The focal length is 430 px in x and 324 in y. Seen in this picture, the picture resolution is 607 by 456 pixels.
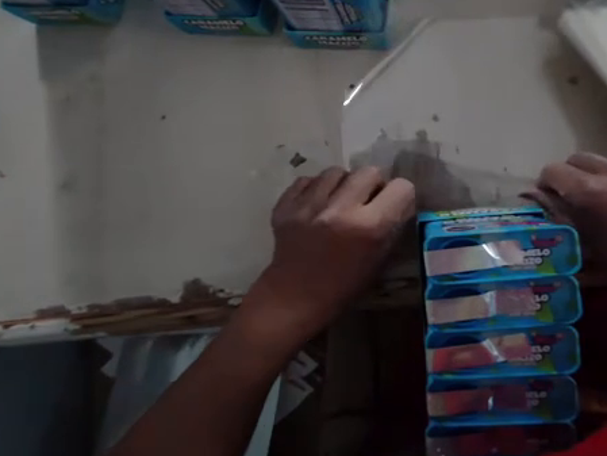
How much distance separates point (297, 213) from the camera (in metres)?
0.276

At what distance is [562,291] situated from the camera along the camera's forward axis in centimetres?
21.9

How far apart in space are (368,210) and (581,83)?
0.805 feet

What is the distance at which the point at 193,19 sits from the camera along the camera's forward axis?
382mm

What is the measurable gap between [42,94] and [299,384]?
59.6 centimetres

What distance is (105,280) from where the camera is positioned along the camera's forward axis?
441 millimetres

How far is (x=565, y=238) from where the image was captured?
0.208 meters

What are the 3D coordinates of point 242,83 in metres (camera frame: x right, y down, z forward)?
(-0.058, -0.177, 0.407)

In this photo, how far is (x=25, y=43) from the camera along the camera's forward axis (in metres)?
0.464

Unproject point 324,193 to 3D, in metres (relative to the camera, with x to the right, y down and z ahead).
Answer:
(0.014, -0.028, 0.280)

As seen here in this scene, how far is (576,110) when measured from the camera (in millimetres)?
309

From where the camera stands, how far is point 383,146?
14.05 inches

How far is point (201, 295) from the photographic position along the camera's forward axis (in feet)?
1.344

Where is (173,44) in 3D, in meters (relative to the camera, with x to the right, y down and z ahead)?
(-0.125, -0.232, 0.426)

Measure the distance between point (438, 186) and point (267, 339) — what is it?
0.604ft
